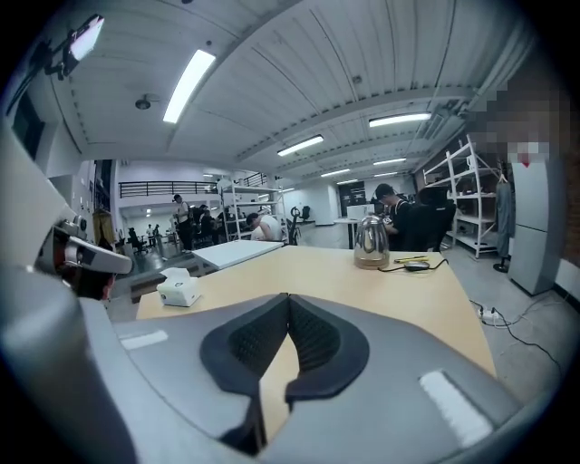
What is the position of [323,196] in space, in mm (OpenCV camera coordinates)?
(1266, -1149, 5045)

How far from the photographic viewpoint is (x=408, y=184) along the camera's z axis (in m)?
3.860

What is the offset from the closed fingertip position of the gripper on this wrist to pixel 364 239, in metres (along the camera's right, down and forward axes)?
(0.298, -0.001, 0.390)

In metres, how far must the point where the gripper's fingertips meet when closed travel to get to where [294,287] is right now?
0.394

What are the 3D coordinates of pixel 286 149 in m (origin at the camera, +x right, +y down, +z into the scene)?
(-0.088, -1.780, 2.899)

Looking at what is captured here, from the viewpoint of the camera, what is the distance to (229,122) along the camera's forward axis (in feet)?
6.854

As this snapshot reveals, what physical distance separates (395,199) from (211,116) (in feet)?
9.876

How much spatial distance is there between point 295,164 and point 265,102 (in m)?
2.906

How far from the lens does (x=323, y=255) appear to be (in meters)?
0.771

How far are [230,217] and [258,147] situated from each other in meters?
1.923

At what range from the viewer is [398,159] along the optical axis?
144.27 inches

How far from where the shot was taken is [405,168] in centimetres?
379.9

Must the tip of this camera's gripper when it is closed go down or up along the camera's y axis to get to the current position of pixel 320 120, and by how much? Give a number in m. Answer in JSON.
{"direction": "up", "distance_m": 2.034}

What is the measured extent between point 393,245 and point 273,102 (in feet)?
8.736

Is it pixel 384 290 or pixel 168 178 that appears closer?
pixel 384 290

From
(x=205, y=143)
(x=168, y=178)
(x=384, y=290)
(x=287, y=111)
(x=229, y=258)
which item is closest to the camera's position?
(x=384, y=290)

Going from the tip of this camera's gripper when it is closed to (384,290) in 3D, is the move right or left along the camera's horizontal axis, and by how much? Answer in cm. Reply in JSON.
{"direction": "right", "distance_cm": 29.5}

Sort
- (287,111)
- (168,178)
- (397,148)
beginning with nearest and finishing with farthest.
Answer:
(287,111), (397,148), (168,178)

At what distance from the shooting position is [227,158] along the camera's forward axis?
338.2 centimetres

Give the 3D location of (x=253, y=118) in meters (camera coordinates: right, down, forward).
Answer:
(-0.692, -2.006, 2.099)

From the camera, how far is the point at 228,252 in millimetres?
1074

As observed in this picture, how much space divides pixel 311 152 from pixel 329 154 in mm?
577

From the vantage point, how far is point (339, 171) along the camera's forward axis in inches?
184.46

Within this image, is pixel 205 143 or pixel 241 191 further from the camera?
pixel 241 191

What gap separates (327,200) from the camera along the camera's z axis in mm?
4974

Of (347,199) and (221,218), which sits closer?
(221,218)

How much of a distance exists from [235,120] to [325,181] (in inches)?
145.71
